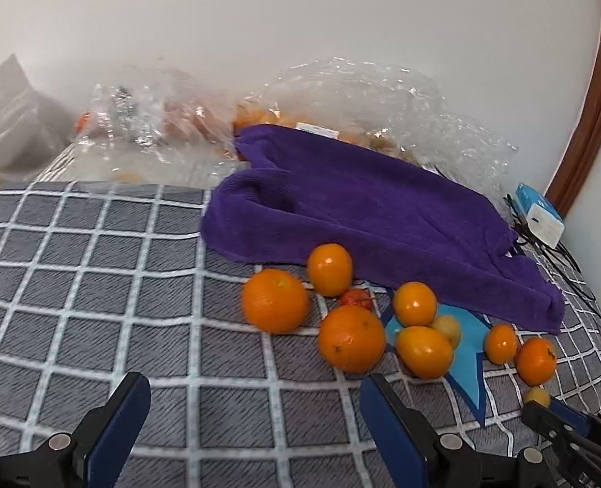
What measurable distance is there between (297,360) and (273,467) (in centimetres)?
6.7

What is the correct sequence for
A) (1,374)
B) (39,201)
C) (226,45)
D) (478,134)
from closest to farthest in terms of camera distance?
1. (1,374)
2. (39,201)
3. (226,45)
4. (478,134)

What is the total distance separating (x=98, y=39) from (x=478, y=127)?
2.046 feet

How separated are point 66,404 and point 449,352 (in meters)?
0.223

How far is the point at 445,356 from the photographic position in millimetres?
177

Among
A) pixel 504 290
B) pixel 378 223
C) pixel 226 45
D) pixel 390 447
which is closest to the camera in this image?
pixel 390 447

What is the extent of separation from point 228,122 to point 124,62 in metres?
0.258

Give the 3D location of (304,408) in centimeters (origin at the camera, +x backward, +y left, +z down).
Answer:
(-15.0, -0.4, 8.5)

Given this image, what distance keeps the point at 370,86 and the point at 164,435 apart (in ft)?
1.622

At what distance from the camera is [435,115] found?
1.521 feet

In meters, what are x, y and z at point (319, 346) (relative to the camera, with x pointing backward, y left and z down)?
(-0.174, -0.012, 0.057)

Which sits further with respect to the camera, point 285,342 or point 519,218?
point 519,218

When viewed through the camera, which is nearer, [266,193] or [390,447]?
[390,447]

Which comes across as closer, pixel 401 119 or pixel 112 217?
pixel 112 217

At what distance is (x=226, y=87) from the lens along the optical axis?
0.453 m

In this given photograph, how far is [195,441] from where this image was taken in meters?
0.120

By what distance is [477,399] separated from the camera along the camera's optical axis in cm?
18.1

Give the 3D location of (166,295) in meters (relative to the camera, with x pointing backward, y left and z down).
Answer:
(-0.184, 0.083, 0.031)

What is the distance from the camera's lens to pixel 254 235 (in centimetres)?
21.9

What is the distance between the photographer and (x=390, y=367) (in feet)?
0.596

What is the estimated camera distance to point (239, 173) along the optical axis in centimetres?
22.8

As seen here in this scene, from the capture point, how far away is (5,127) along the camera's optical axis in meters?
0.277

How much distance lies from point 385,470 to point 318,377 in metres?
0.067
